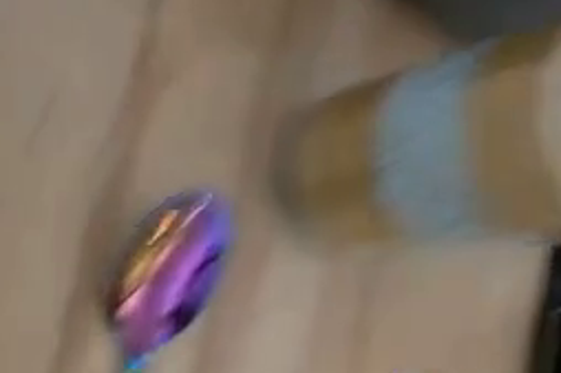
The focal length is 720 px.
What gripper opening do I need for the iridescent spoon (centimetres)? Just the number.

2.8

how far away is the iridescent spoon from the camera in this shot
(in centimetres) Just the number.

21.3

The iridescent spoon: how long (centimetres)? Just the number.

5.9

